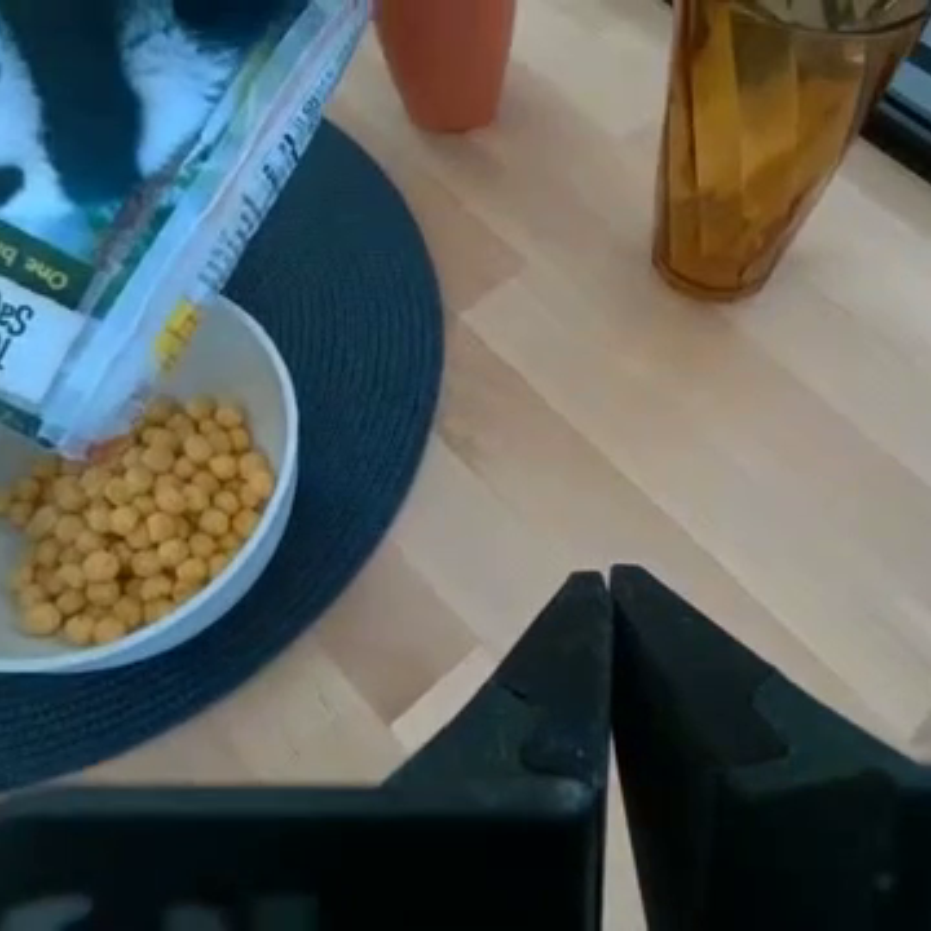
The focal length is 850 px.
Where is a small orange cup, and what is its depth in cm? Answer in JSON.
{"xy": [446, 53], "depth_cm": 39.8}
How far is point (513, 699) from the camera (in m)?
0.07
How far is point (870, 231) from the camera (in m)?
0.42
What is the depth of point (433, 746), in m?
0.06
